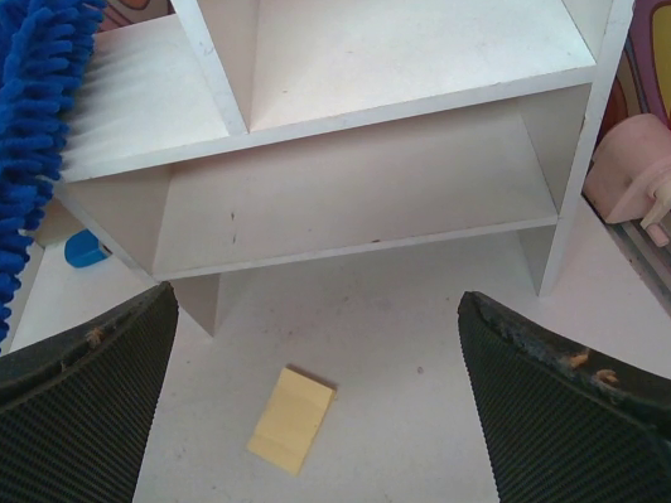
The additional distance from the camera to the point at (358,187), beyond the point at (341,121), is 13 cm.
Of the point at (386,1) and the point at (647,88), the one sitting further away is the point at (647,88).
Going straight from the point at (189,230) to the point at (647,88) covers 43 cm.
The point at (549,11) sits 27 cm from the camera.
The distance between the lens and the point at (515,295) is 45 cm.
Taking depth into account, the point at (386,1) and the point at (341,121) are 10 cm apart.
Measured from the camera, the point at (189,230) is 42 cm away.
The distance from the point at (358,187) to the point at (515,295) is 18 cm.
